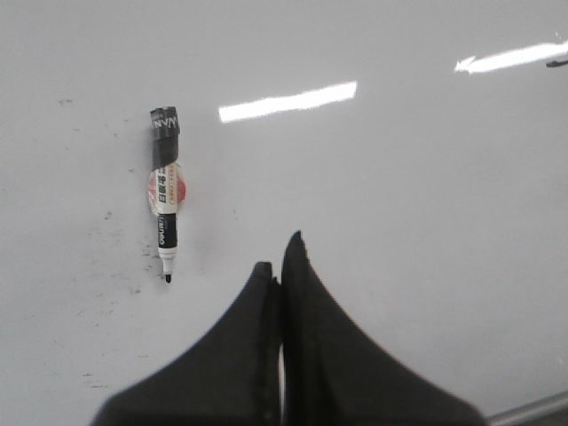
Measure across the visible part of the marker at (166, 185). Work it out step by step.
Physical size ≈ 14.1 cm
Edge pixels: (165, 107), (168, 282)
Size in the image = √((168 - 165)² + (282 - 107)²) = 175 px
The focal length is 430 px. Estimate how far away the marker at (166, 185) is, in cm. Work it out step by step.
Distance from the camera = focal length · physical size / size in the image = 430 · 14.1 / 175 = 34.6 cm
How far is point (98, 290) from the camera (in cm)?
36.9
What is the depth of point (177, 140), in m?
0.365
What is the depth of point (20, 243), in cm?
35.2
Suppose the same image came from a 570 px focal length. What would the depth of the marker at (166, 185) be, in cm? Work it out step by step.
Distance from the camera = focal length · physical size / size in the image = 570 · 14.1 / 175 = 45.9 cm
